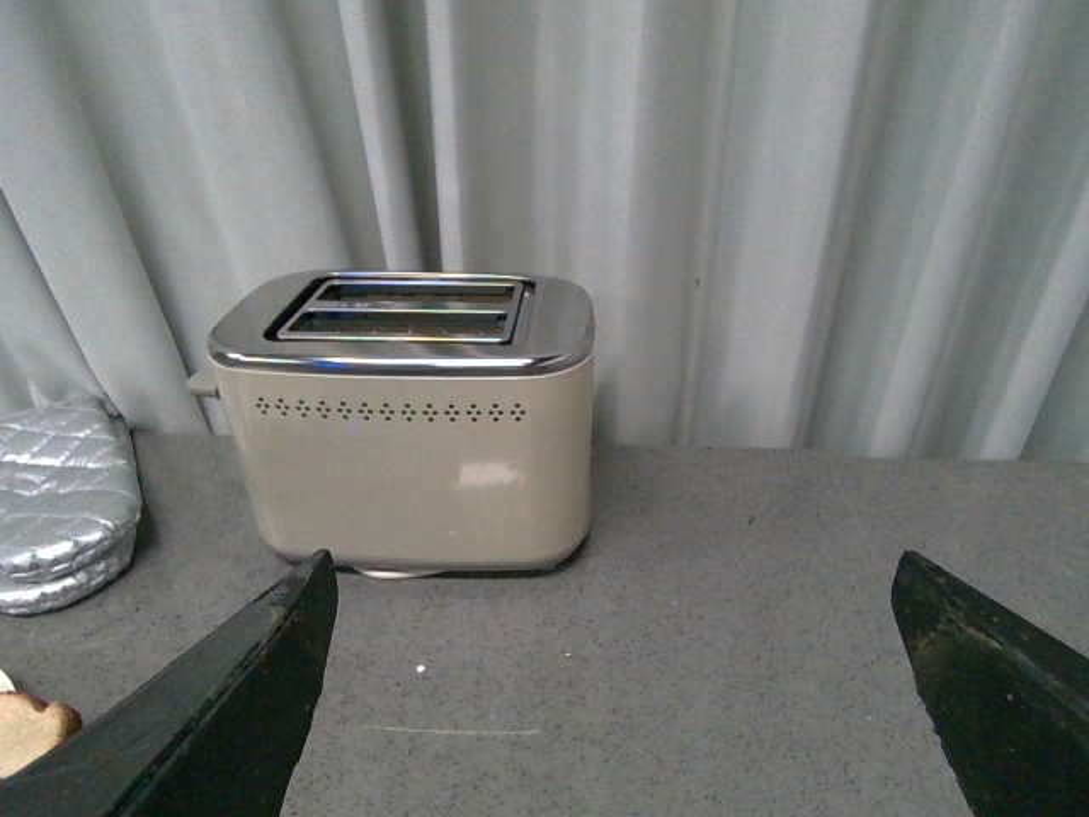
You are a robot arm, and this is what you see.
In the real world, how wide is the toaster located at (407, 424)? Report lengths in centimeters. 23.5 cm.
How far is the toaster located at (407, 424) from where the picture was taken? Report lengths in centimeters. 42.1 cm.
